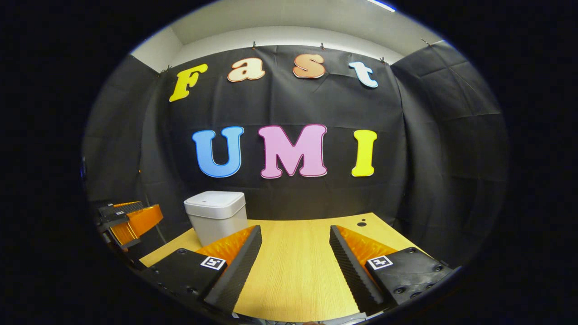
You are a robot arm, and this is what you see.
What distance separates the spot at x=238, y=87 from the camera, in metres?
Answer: 0.69 m.
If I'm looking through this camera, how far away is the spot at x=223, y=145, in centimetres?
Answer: 72 cm.
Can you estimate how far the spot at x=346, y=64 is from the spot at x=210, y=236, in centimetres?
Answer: 127 cm.
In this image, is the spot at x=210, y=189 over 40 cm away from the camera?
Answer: Yes.
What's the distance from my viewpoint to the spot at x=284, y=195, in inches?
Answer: 31 in.
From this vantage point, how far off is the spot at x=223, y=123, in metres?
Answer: 0.70 m.
